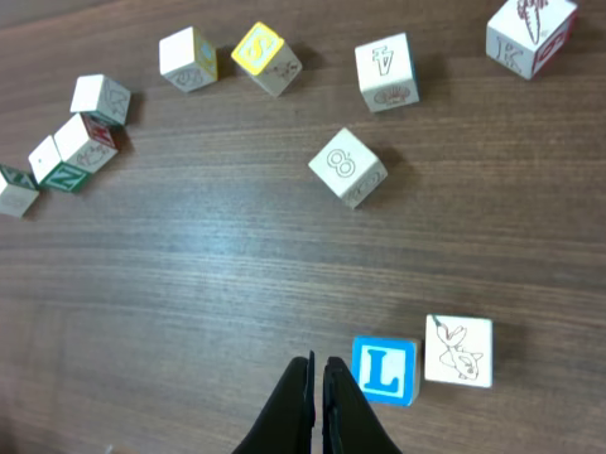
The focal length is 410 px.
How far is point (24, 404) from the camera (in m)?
0.319
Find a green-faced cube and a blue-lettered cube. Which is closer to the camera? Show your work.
Green-faced cube: at (6, 189), depth ≈ 33.8 cm
Blue-lettered cube: at (388, 358), depth ≈ 19.9 cm
Comparison: 19.9 < 33.8
Answer: blue-lettered cube
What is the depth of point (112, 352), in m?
0.298
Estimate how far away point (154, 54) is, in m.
0.343
